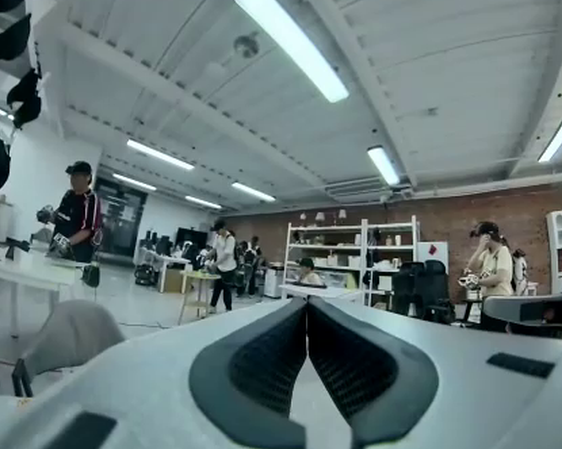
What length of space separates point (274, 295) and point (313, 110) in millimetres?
4114

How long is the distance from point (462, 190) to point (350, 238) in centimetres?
255.8

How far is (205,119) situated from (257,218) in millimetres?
3686

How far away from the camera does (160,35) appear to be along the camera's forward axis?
4.377ft

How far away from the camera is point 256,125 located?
2.696 metres

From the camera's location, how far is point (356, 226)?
3.957 meters

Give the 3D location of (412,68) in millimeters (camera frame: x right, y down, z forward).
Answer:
(1228, -1457, 1359)

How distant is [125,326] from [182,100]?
2.715 m

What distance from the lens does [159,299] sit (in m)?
3.353

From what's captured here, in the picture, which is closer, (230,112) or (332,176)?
(230,112)

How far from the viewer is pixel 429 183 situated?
3546 millimetres

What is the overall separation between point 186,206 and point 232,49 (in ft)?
14.022

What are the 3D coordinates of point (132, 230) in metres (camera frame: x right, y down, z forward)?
(-3.821, 0.242, 4.736)

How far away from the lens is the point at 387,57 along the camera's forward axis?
1329mm

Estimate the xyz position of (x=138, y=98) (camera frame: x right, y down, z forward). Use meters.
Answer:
(-2.000, -1.659, 2.207)

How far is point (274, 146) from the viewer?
10.596ft

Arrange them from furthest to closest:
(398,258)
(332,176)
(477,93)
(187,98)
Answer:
(332,176) → (398,258) → (187,98) → (477,93)

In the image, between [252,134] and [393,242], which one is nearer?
[252,134]

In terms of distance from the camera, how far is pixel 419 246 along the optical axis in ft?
10.424

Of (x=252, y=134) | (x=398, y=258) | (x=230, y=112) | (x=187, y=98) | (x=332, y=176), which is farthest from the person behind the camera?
(x=332, y=176)

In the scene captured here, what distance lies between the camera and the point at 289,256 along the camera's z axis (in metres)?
5.132

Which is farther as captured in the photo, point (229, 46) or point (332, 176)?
point (332, 176)

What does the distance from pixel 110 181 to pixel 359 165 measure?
230.01 inches
